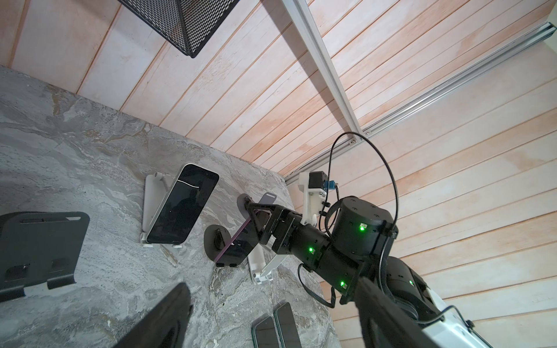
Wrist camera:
[request] How far away along the pointing direction is the white folding stand at (x=159, y=181) from the gripper fingertips, in inches? Use a full sentence.
[reply] Along where the gripper points, the separation between its tips and the white folding stand at (x=159, y=181) is 11.3 inches.
[request] from the fingertips, is the dark grey phone stand at (x=41, y=238) under 23 inches away
[reply] yes
[request] Find the left/right offset of the white folding stand at (x=159, y=181) relative to the tips of the gripper. [inches] Use a full sentence.
[reply] Seen from the wrist camera, the white folding stand at (x=159, y=181) is offset from the fingertips by 8.7 inches left.
